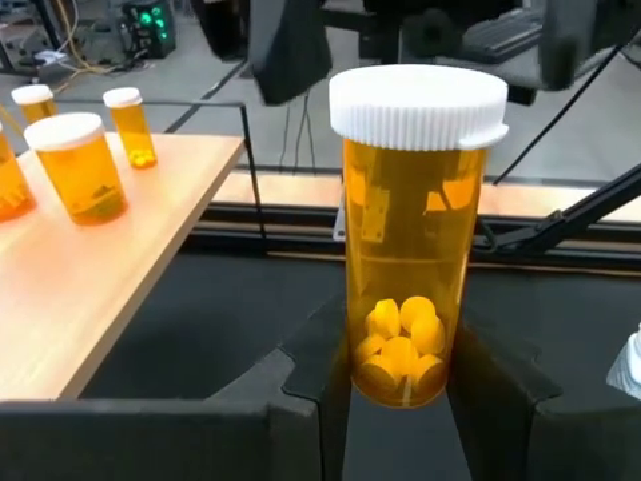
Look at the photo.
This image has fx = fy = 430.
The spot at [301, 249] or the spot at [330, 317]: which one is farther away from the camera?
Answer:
the spot at [301, 249]
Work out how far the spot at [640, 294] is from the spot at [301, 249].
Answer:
14.5 inches
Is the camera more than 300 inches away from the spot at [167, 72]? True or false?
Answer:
false
